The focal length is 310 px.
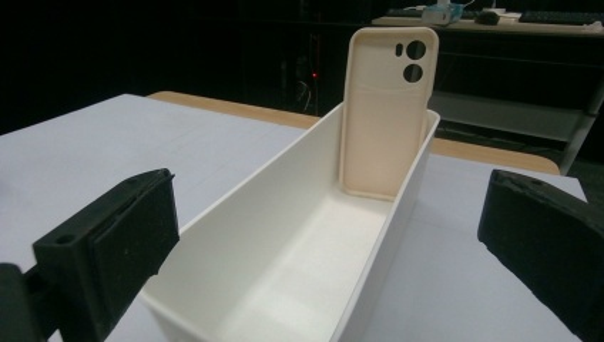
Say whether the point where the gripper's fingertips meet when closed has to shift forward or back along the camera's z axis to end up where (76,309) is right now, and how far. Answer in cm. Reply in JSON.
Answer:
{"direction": "back", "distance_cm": 5.5}

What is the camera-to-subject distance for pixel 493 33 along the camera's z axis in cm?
92.6

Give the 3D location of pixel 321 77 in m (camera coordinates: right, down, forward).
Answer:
(0.144, -0.653, 2.140)

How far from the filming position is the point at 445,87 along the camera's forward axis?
1.616 meters

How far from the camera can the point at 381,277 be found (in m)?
0.206

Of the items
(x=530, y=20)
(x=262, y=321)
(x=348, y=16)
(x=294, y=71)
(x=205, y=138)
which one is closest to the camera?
(x=262, y=321)

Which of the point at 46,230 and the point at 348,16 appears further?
the point at 348,16

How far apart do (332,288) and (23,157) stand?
47.2 centimetres

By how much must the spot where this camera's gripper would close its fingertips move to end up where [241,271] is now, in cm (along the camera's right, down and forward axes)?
(-5.1, 6.3, 11.0)

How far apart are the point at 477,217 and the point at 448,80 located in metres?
1.494

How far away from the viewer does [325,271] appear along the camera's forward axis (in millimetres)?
257

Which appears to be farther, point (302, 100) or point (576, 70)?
point (302, 100)

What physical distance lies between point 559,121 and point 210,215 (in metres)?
1.789

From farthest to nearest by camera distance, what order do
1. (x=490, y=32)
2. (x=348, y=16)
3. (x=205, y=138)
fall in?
(x=348, y=16) > (x=490, y=32) > (x=205, y=138)

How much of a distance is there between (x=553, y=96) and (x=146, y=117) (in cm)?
169.3

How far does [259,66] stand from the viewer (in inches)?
63.51

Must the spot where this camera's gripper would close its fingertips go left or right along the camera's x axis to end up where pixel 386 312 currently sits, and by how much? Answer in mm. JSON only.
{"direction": "right", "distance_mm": 55}

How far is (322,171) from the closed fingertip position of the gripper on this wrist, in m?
0.201

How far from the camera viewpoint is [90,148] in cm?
45.3

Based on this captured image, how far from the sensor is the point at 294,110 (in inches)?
81.86

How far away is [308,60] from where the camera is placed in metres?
2.087

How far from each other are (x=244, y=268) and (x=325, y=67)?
6.648 feet

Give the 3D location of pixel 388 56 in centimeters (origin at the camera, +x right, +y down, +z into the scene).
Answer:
(8.6, -11.3, 30.0)

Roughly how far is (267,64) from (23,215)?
1.471 metres

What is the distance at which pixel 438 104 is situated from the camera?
163.7cm

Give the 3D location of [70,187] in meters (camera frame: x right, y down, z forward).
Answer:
(-0.277, 0.019, 0.369)

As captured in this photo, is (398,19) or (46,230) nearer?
(46,230)
